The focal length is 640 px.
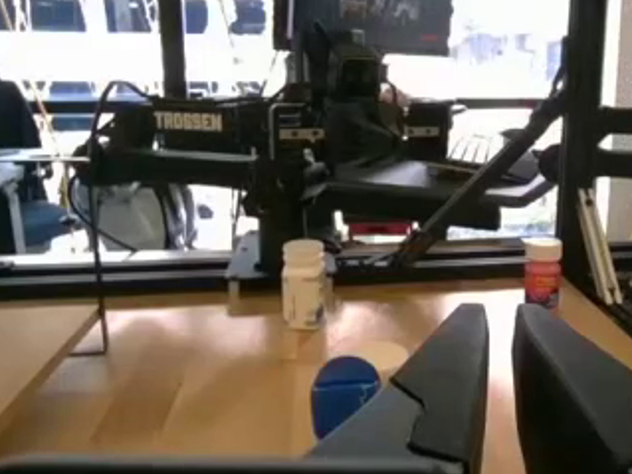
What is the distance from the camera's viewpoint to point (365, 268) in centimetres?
81.9

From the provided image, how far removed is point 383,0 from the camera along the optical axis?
1114 millimetres

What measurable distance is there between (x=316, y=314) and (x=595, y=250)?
0.33m

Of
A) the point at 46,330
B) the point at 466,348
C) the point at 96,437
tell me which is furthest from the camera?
the point at 46,330

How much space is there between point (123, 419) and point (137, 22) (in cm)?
271.1

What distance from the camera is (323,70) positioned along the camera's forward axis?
708 millimetres

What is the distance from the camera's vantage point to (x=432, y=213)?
809 mm

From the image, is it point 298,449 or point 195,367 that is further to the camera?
point 195,367

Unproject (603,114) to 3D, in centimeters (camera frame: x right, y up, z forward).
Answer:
(35.8, 15.4, 75.0)

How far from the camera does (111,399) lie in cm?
57.8

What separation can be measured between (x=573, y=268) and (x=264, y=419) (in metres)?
0.44

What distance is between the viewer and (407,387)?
0.239ft

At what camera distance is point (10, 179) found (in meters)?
1.91

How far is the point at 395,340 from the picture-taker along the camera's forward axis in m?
0.65

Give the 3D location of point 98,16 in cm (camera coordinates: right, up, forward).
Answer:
(-90.9, 94.3, 294.7)

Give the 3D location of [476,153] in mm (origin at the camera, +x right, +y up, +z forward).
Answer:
(320, 166, 1245)

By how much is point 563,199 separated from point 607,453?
0.77m

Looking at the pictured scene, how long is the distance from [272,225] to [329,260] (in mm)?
86

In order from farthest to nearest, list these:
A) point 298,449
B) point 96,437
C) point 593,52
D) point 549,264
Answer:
point 593,52, point 549,264, point 96,437, point 298,449

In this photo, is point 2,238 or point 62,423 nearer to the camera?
point 62,423

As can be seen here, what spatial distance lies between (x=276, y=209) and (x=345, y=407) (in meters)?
0.41

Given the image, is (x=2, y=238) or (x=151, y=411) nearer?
(x=151, y=411)

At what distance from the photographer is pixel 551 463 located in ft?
0.25
